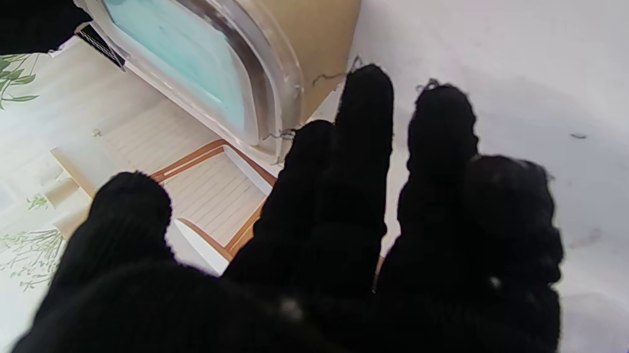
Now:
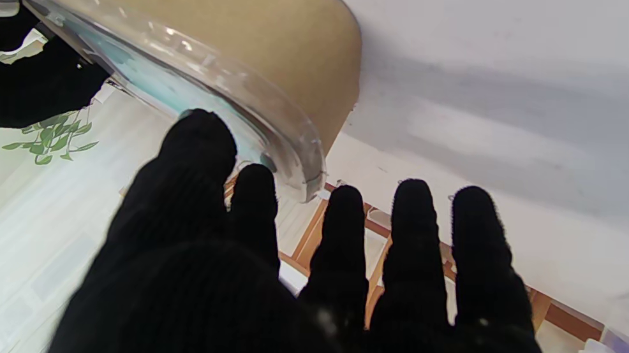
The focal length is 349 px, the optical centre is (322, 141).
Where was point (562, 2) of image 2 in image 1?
[523, 18]
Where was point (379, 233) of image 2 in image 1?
hidden
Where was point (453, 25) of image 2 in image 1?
[436, 24]
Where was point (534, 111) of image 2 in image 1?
[484, 114]
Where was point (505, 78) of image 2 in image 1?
[467, 79]
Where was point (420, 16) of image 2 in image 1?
[411, 12]
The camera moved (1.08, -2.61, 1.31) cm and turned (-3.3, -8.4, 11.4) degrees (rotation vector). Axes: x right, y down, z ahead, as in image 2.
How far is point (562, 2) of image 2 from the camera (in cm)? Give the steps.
Same point in image 1: (523, 18)
Lens distortion: small
With the camera's turn undone = (523, 18) rotated by (3.3, 8.4, -11.4) degrees = (569, -67)
Disparity in y = -67 - 2 = -69 px
Pixels from centre = -67 - 141 = -208 px
Depth = (focal length * move down - pixels from centre * move ahead) / disparity = (349 * (-2.61) - (-208) * 1.31) / (-69) = (-910.89 - (-272.48)) / (-69) = -638.41 / (-69) = 9.3 cm
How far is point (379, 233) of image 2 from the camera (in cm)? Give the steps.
Same point in image 1: hidden, so can't triangulate
Estimated depth ~ 44.8 cm
